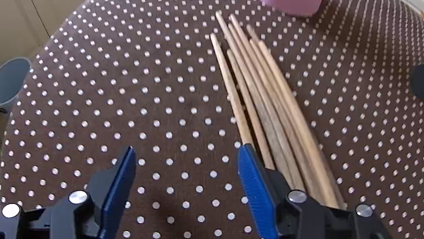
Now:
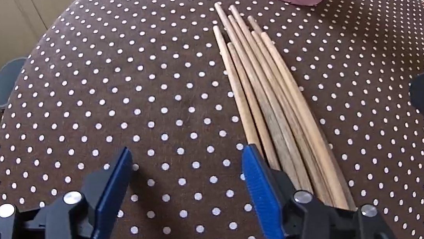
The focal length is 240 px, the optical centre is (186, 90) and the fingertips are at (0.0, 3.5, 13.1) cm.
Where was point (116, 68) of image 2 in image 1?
[123, 71]
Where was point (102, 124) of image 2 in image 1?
[110, 122]
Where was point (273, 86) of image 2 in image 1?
[268, 91]
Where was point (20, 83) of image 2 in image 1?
[29, 82]
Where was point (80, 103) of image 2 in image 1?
[89, 102]
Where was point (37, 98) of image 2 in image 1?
[47, 96]
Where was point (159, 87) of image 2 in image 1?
[164, 89]
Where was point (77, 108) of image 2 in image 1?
[86, 107]
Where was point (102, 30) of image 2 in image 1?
[109, 34]
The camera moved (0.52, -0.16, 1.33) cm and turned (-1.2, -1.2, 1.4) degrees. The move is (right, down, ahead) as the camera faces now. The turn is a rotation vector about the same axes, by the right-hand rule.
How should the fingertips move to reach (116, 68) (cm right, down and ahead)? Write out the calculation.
Match in image 1: (123, 71)
Lens distortion: small
With the camera's turn undone = (123, 71) rotated by (1.2, 1.2, -1.4) degrees = (128, 68)
Parallax in x = 128 - 116 = 12 px
Pixels from centre = 128 - 186 = -58 px
Depth = (focal length * move right - pixels from centre * move ahead) / parallax = (240 * 0.52 - (-58) * 1.33) / 12 = (124.8 - (-77.14)) / 12 = 201.94 / 12 = 16.8 cm
Right of the camera ≈ -5.1 cm
Down from the camera ≈ -1.6 cm
Offset = (right, down, depth) - fingertips = (-5.1, -1.6, 16.8) - (0.0, 3.5, 13.1) = (-5.1, -5.1, 3.7) cm
If I closed now, would that point be between the fingertips? no
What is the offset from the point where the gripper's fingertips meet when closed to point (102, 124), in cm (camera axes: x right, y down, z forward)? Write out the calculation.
Match in image 1: (110, 122)
Lens distortion: too large to triangulate
Depth by eye ≈ 14.0 cm
Right of the camera ≈ -5.1 cm
Down from the camera ≈ 2.1 cm
Offset = (right, down, depth) - fingertips = (-5.1, 2.1, 14.0) - (0.0, 3.5, 13.1) = (-5.1, -1.4, 0.9) cm
If I closed now, would that point be between the fingertips? no
